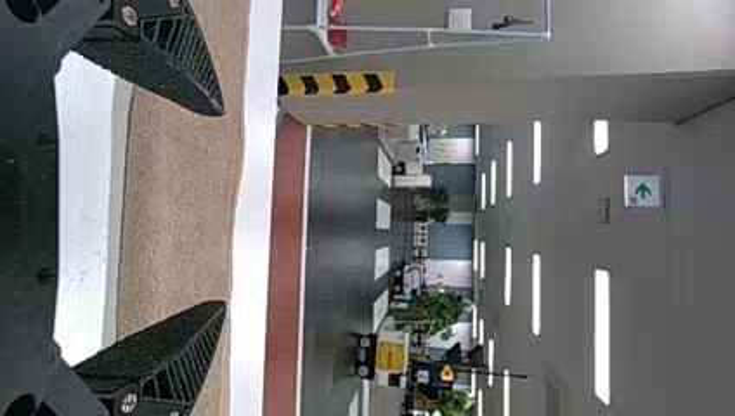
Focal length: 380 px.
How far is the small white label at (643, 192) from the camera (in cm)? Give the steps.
Real size ≈ 22.4 cm
Edges: (643, 175), (643, 207)
Size in the image = 207 - 175 = 32 px
Distance = focal length × real size / size in the image = 380 × 22.4 / 32 = 266.0 cm
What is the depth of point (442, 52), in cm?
205.3
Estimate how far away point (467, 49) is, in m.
2.04
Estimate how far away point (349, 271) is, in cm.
475.0
